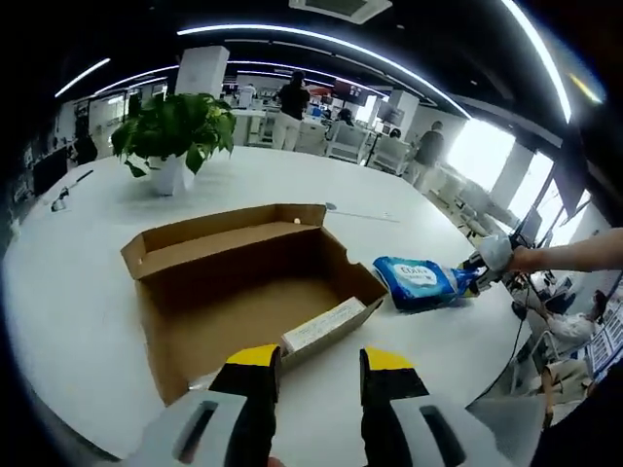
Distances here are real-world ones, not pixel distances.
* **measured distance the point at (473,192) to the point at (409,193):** 126.5 inches
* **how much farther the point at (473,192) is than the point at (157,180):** 100.2 inches
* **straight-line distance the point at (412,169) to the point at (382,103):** 48.9 inches
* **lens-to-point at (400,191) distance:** 37.5 inches
